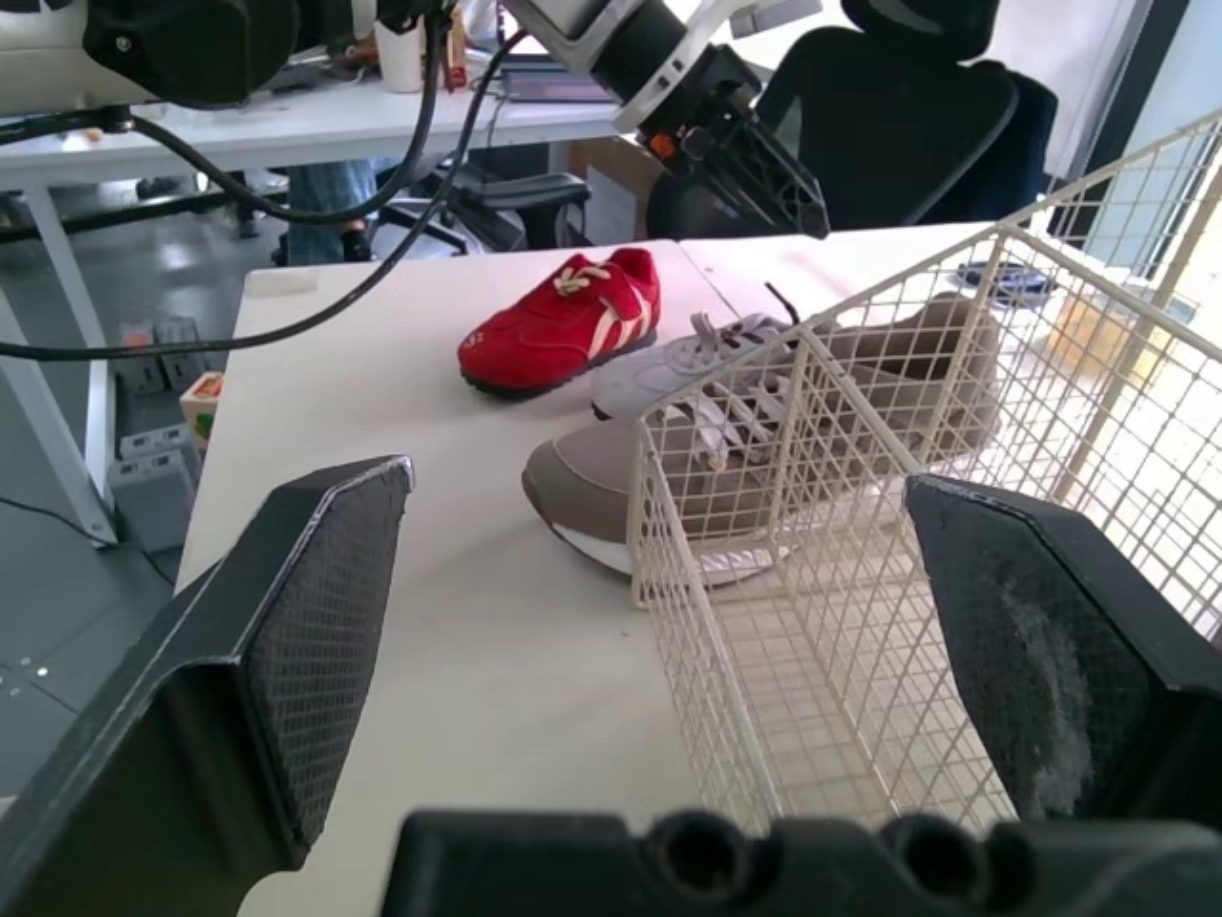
How much jaw opening does the small red shoe require? [cm] No need to be exact. 7 centimeters
